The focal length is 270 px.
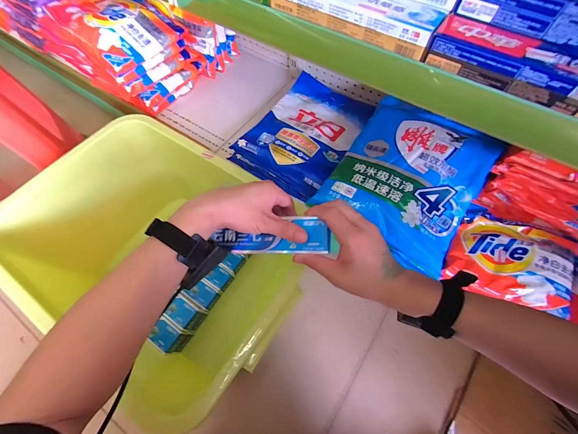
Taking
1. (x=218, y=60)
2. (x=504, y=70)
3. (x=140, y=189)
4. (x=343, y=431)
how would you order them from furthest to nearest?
(x=218, y=60) > (x=140, y=189) > (x=343, y=431) > (x=504, y=70)

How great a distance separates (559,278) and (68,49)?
129.3 cm

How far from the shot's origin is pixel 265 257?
25.42 inches

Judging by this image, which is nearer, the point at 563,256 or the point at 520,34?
the point at 520,34

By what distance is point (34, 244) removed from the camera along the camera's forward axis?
1.580 ft

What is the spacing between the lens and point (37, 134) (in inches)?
22.71

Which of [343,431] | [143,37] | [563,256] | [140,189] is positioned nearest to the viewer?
[563,256]

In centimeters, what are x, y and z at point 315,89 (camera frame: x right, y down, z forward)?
(7.3, -35.3, 74.3)

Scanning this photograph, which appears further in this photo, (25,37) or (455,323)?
(25,37)

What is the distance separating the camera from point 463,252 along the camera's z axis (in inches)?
18.70

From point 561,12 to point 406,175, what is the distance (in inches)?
11.00

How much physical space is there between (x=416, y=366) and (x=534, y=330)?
1.306 ft

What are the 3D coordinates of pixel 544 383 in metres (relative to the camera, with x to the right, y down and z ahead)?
(0.242, 0.157, 0.253)

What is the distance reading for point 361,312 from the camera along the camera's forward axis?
2.046 feet

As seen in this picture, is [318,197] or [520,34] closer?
[520,34]

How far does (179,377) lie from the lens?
0.550 meters

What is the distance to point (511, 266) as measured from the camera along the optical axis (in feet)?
1.469

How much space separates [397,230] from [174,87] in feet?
2.274

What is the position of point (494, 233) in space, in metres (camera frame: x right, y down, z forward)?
(0.383, 0.030, 0.500)

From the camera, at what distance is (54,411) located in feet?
0.712

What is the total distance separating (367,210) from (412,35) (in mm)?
281

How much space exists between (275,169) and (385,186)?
9.38 inches

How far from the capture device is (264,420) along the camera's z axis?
0.543 meters
